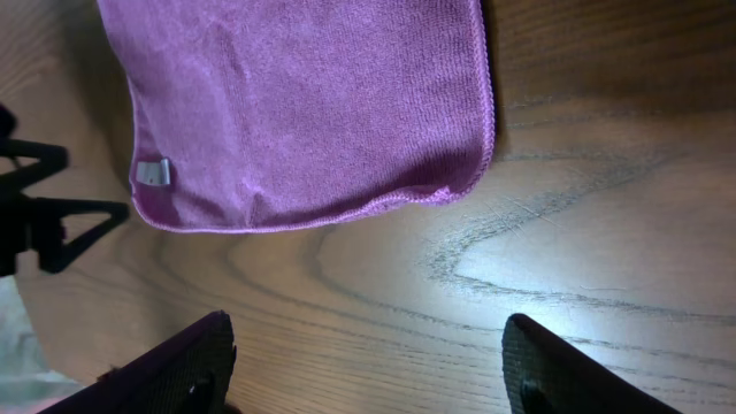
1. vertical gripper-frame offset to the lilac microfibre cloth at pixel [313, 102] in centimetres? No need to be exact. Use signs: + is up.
4
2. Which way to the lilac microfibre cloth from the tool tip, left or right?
left
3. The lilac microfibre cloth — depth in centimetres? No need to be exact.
21
